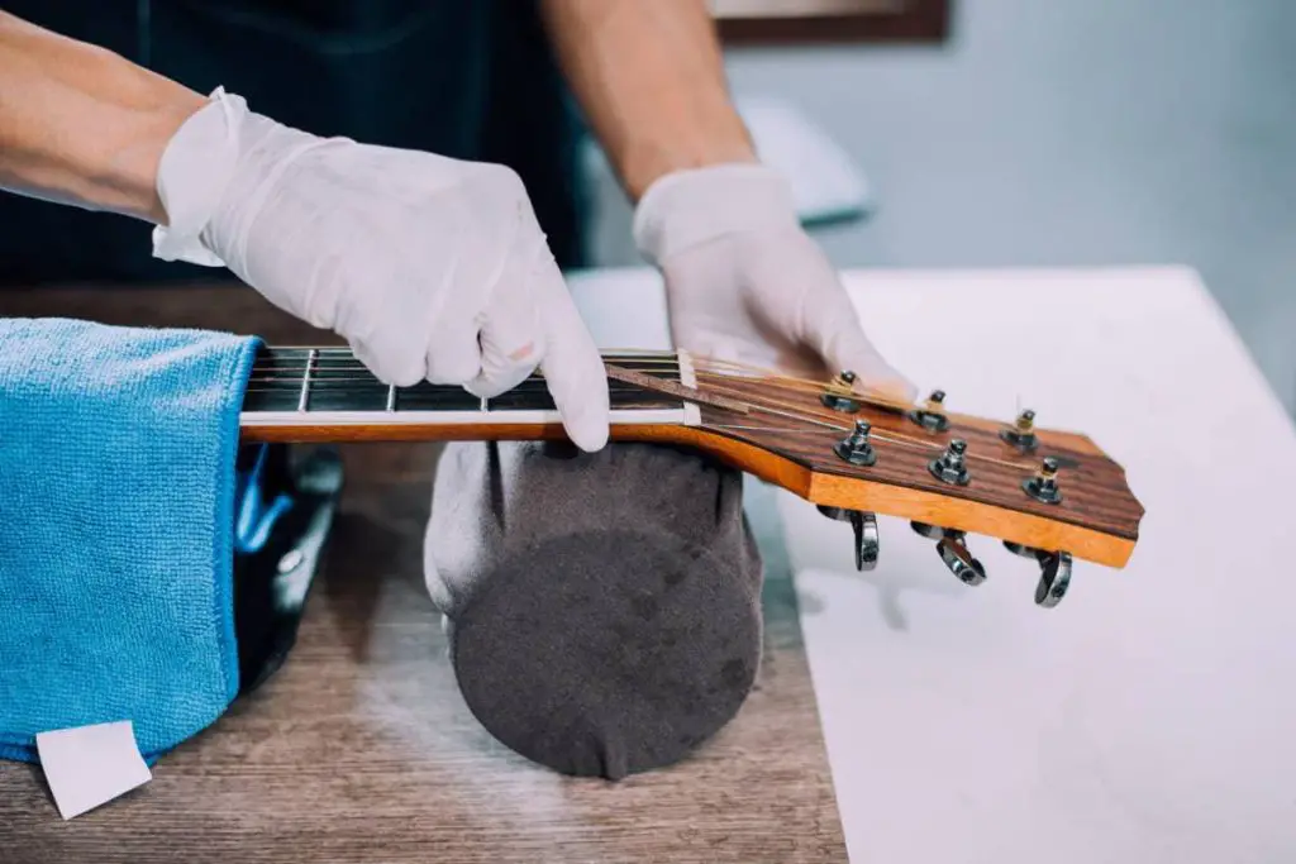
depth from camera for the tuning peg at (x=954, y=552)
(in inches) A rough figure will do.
23 in, roughly.
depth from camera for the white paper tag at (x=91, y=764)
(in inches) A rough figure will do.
23 in, roughly.
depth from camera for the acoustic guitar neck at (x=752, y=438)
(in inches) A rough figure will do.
23 in, roughly.
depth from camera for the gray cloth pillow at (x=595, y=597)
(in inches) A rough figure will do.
22 in, roughly.
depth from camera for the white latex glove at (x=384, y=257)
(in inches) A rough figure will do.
22 in, roughly.
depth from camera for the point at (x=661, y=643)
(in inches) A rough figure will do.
22 in, roughly.
